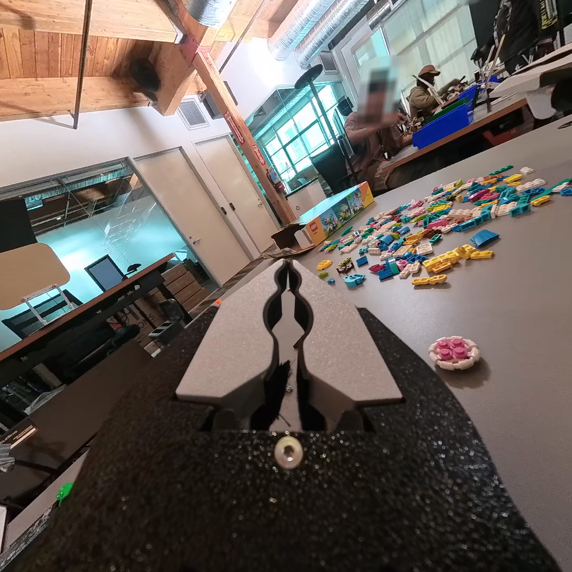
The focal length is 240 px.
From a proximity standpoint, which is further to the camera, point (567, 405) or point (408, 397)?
point (567, 405)

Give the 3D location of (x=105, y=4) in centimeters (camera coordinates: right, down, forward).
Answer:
(-183.3, -286.3, 243.9)

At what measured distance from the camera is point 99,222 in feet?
10.829

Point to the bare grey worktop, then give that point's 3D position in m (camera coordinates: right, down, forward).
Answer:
[510, 309], at (0.161, 0.017, 0.172)

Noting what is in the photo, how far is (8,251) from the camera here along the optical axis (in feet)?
3.668

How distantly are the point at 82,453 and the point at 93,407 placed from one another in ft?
0.210

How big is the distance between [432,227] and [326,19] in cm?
584.7

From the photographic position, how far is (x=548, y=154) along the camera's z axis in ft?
1.187

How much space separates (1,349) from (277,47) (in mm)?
5737

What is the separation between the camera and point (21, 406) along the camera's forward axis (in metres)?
2.872

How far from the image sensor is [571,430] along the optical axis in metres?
0.106

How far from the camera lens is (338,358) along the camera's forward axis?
7.5 centimetres

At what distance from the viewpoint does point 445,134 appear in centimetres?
141.8

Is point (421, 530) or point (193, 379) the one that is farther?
point (193, 379)

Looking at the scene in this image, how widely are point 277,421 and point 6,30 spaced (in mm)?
4310

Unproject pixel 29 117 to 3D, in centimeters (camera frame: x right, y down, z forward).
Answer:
(-309.8, -203.1, 289.4)

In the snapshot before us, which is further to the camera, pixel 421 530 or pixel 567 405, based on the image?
pixel 567 405

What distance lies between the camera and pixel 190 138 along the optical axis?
4359mm
